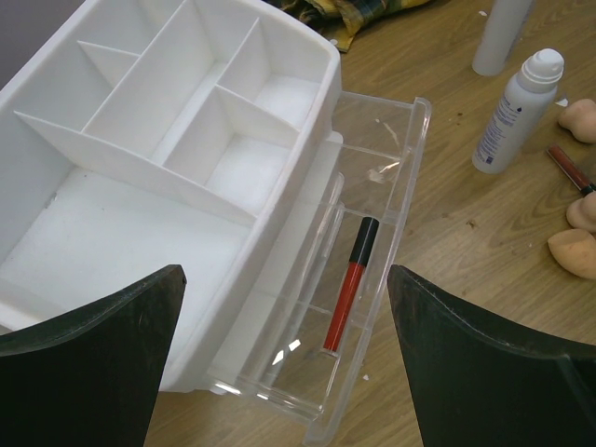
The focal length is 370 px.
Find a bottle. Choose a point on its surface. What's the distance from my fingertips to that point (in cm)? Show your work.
Where the fingertips would meet: pixel (284, 274), depth: about 14.9 cm
Bottle: pixel (531, 90), depth: about 33.3 cm
Ahead = object depth - fingertip depth = 33.3 - 14.9 = 18.4 cm
Right of the fingertips: about 21.9 cm
Down from the fingertips: about -14.5 cm
Total distance = sqrt(ahead^2 + right^2 + down^2) = sqrt(18.4^2 + 21.9^2 + (-14.5)^2) = 32.1 cm
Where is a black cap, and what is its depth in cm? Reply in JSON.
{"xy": [367, 233], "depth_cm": 26.6}
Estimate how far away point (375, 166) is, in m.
0.470
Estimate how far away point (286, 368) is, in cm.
38.0
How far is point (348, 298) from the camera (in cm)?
24.7
